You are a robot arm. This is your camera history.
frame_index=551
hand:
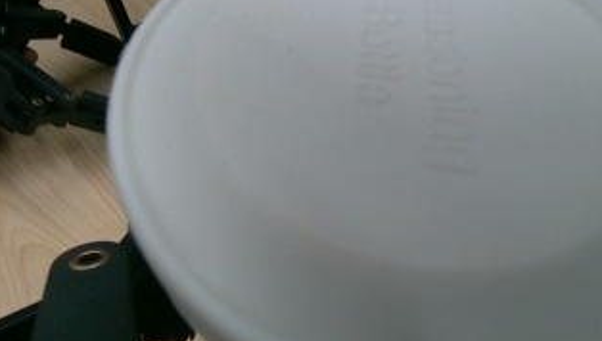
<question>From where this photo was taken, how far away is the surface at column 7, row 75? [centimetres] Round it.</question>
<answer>I'd say 23 centimeters.</answer>
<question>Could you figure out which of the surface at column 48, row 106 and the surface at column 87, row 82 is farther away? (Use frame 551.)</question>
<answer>That's the surface at column 87, row 82.</answer>
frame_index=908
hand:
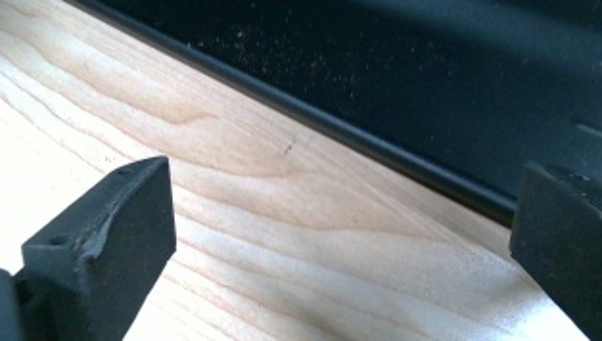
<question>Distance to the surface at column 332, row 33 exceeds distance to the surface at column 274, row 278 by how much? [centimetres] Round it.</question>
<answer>Close to 4 centimeters.</answer>
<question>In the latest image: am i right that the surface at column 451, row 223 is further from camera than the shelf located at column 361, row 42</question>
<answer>No.</answer>
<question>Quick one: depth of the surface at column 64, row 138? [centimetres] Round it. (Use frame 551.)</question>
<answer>28 centimeters from the camera.</answer>
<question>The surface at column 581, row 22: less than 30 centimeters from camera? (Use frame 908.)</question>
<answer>Yes.</answer>
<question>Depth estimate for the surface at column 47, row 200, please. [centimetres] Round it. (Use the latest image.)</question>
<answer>14 centimeters, roughly.</answer>
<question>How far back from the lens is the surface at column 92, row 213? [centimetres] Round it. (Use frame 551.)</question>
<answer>25 centimeters, roughly.</answer>
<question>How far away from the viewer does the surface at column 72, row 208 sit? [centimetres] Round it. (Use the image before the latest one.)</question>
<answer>Somewhere near 25 centimeters.</answer>
